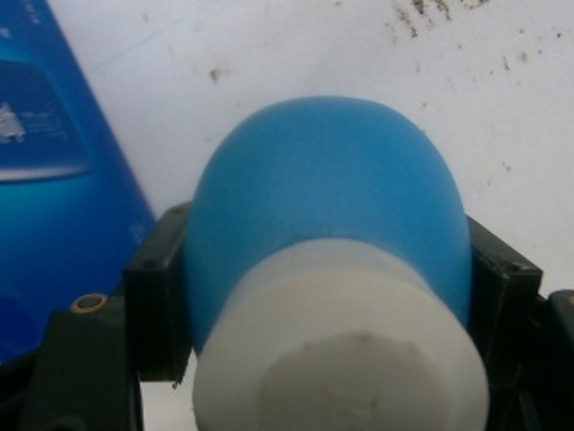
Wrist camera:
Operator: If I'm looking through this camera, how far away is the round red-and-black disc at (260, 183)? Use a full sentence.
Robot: No round red-and-black disc in view, so I can't say.
